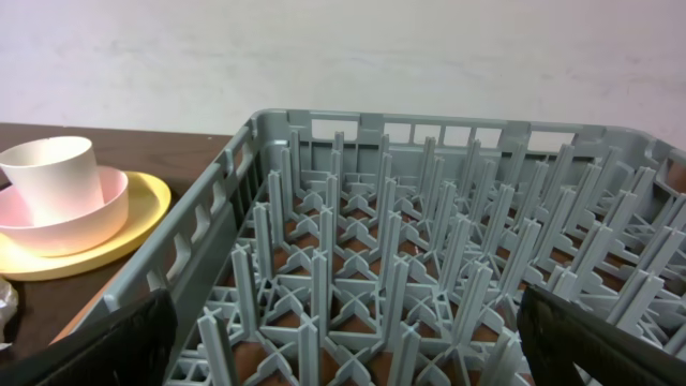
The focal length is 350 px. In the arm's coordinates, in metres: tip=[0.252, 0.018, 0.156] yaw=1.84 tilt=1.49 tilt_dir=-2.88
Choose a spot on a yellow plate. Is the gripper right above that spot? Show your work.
Yellow plate: pixel (25, 267)
Going straight down, the gripper lands: below the image
Offset right in the image ≈ -0.287 m
Offset up in the image ≈ 0.174 m
Image right, in the arm's axes = (cos(yaw), sin(yaw)) = (cos(1.84), sin(1.84)) = (-0.266, 0.964)
Image up, in the arm's axes = (-sin(yaw), cos(yaw)) = (-0.964, -0.266)
Move = offset right × image right + offset up × image up = -0.287 × (-0.266, 0.964) + 0.174 × (-0.964, -0.266) = (-0.091, -0.323) m
New position = tip + move = (0.252, 0.018) + (-0.091, -0.323) = (0.161, -0.305) m
Length of the move = √((-0.091)² + (-0.323)²) = 0.336 m
Lined up (within 0.02 m)? 0.336 ≥ 0.02, so no
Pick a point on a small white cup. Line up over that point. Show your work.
Small white cup: pixel (48, 165)
Going straight down, the gripper lands: below the image
Offset right in the image ≈ -0.267 m
Offset up in the image ≈ 0.220 m
Image right, in the arm's axes = (cos(yaw), sin(yaw)) = (cos(1.84), sin(1.84)) = (-0.266, 0.964)
Image up, in the arm's axes = (-sin(yaw), cos(yaw)) = (-0.964, -0.266)
Move = offset right × image right + offset up × image up = -0.267 × (-0.266, 0.964) + 0.220 × (-0.964, -0.266) = (-0.141, -0.316) m
New position = tip + move = (0.252, 0.018) + (-0.141, -0.316) = (0.111, -0.298) m
Length of the move = √((-0.141)² + (-0.316)²) = 0.346 m
Lined up already (within 0.02 m)? 0.346 ≥ 0.02, so no
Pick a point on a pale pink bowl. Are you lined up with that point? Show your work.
Pale pink bowl: pixel (72, 236)
Going straight down, the gripper lands: below the image
Offset right in the image ≈ -0.250 m
Offset up in the image ≈ 0.193 m
Image right, in the arm's axes = (cos(yaw), sin(yaw)) = (cos(1.84), sin(1.84)) = (-0.266, 0.964)
Image up, in the arm's axes = (-sin(yaw), cos(yaw)) = (-0.964, -0.266)
Move = offset right × image right + offset up × image up = -0.250 × (-0.266, 0.964) + 0.193 × (-0.964, -0.266) = (-0.120, -0.292) m
New position = tip + move = (0.252, 0.018) + (-0.120, -0.292) = (0.132, -0.274) m
Length of the move = √((-0.120)² + (-0.292)²) = 0.316 m
Lined up (within 0.02 m)? 0.316 ≥ 0.02, so no
